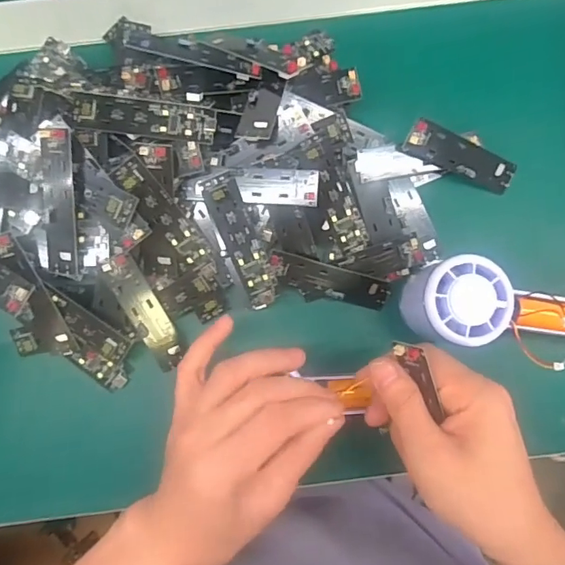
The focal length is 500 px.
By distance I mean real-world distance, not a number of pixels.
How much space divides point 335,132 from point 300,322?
0.458 ft

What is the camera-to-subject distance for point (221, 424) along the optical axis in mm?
267

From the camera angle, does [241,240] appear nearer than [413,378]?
No

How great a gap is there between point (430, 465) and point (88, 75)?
342 millimetres

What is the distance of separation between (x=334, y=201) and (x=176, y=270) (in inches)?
4.76

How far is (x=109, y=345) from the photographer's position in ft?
1.096

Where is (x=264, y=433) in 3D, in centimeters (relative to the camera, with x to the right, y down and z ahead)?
(-0.9, 7.9, 26.1)

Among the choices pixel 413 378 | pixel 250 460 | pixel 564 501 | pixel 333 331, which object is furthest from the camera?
pixel 564 501

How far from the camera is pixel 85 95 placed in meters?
0.318

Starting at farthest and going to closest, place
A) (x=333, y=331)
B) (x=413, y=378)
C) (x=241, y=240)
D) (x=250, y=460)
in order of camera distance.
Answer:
(x=333, y=331), (x=241, y=240), (x=413, y=378), (x=250, y=460)

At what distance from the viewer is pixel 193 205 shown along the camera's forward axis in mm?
346

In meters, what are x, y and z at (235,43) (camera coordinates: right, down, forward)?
(-0.035, -0.177, 0.367)

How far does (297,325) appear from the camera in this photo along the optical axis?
1.236 ft

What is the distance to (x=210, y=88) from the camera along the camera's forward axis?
0.346 meters

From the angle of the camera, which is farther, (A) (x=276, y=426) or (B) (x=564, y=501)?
(B) (x=564, y=501)

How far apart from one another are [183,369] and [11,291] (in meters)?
0.119

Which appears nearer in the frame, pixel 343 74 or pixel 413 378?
pixel 413 378

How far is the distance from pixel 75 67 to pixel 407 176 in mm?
253

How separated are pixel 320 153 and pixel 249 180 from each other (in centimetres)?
5.3

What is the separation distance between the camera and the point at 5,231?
32.4 cm

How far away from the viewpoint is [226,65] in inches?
13.41

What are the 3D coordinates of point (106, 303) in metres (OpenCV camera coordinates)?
(-0.123, 0.015, 0.346)

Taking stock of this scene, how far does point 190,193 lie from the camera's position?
0.342 m
